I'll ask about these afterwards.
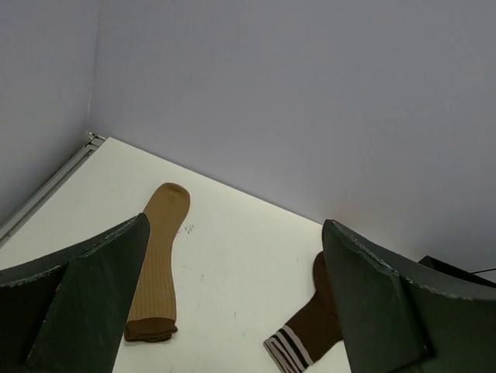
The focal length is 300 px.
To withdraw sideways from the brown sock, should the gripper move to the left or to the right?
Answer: Right.
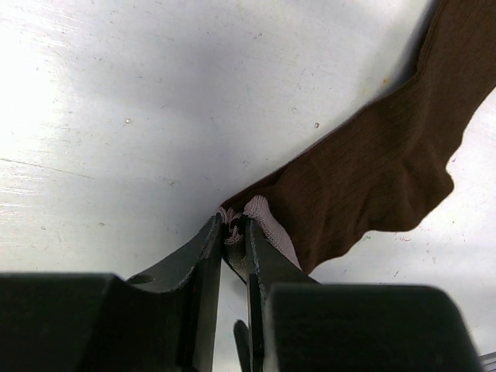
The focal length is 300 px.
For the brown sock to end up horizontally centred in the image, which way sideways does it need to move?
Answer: Left.
